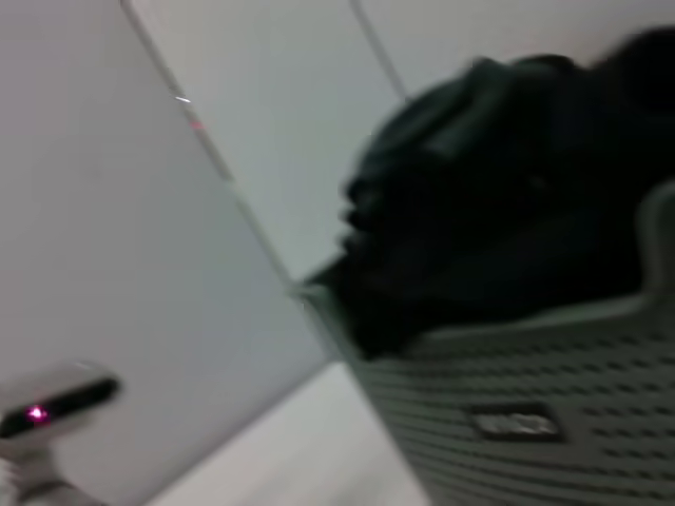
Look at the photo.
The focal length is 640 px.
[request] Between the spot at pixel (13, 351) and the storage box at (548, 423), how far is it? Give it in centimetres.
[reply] Around 66.0 centimetres
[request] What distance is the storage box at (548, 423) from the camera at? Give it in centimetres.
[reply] Around 27.6 centimetres
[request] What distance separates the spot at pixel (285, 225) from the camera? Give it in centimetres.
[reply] Around 87.5 centimetres
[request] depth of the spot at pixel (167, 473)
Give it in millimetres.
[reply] Around 801 millimetres
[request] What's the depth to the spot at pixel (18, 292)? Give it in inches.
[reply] Around 29.7 inches
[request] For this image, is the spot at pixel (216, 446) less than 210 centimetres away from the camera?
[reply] Yes
